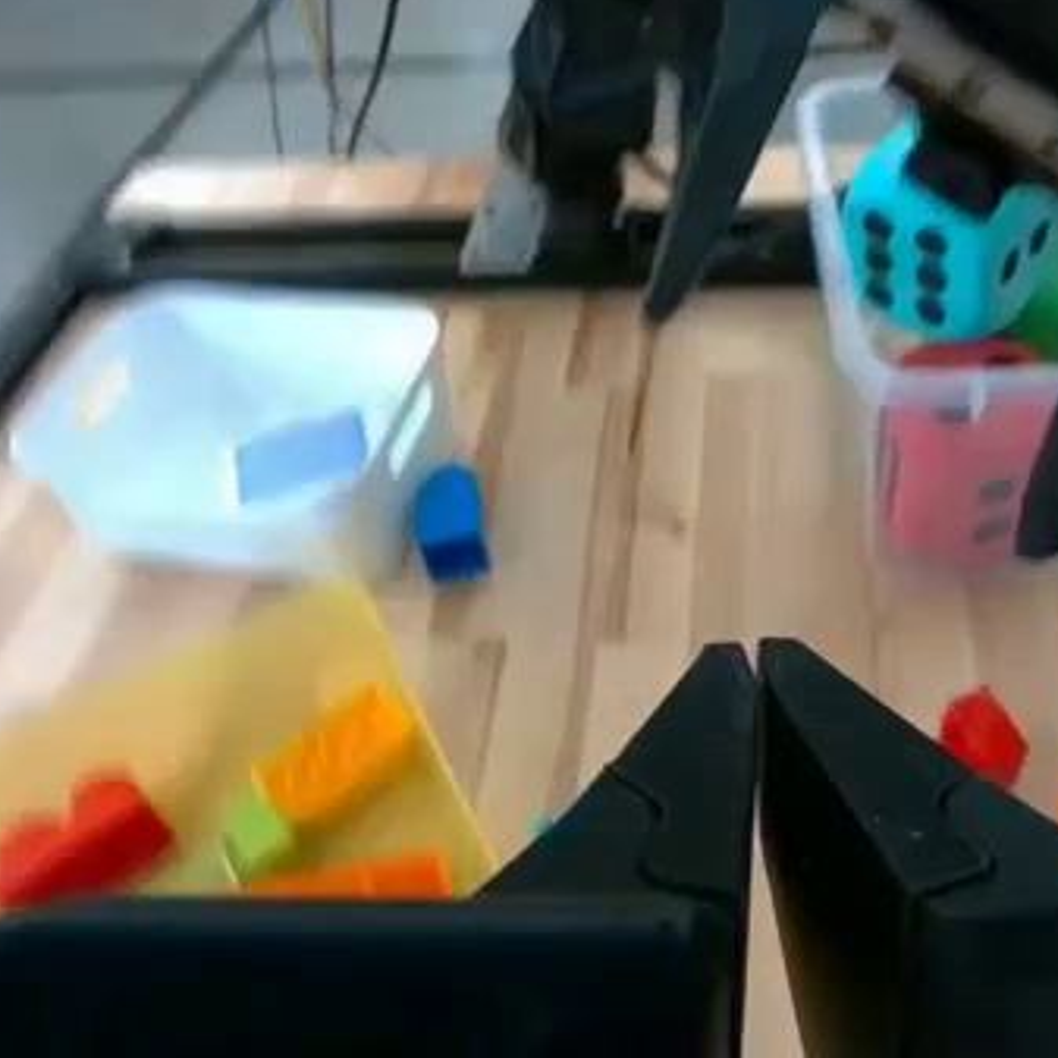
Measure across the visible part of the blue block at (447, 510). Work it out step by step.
Real span ≈ 6.2 cm
Opposite edges: (444, 466), (453, 582)
Span in the image = √((453 − 444)² + (582 − 466)²) = 116 px
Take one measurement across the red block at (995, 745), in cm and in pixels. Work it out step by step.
Real span ≈ 3.8 cm
Opposite edges: (952, 702), (1020, 771)
Span in the image = √((1020 − 952)² + (771 − 702)²) = 97 px
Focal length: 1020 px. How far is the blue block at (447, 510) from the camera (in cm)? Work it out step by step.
Depth = focal length × real span ÷ span in the image = 1020 × 6.2 ÷ 116 = 54.5 cm
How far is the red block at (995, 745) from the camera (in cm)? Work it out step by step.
Depth = focal length × real span ÷ span in the image = 1020 × 3.8 ÷ 97 = 40.0 cm
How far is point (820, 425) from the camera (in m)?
0.592
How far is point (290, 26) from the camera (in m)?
3.262
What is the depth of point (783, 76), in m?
0.165
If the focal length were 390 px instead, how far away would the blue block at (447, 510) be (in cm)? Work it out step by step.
Depth = focal length × real span ÷ span in the image = 390 × 6.2 ÷ 116 = 20.8 cm
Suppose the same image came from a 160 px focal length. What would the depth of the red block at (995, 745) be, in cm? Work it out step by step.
Depth = focal length × real span ÷ span in the image = 160 × 3.8 ÷ 97 = 6.3 cm
